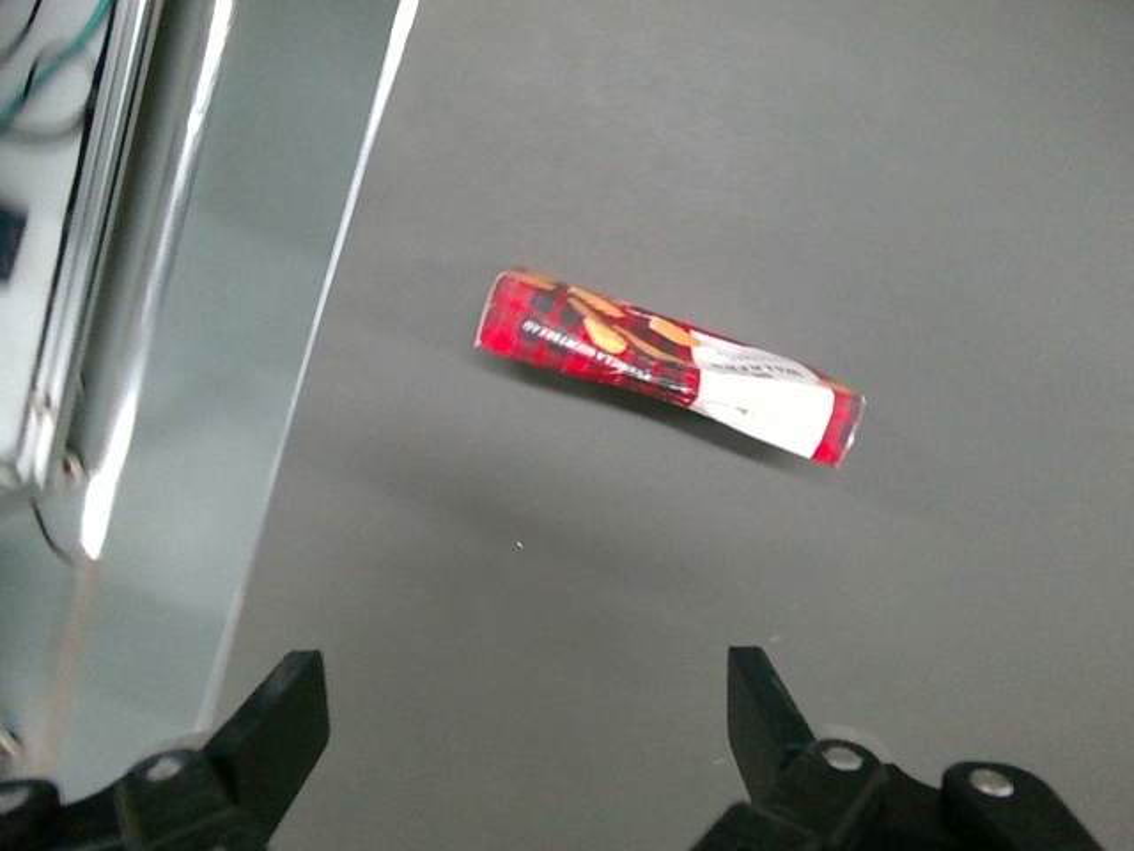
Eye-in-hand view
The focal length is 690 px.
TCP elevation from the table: 12.8 inches
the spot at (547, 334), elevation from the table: 4.4 inches
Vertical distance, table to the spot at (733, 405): 4.4 inches
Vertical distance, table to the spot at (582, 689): 0.0 inches
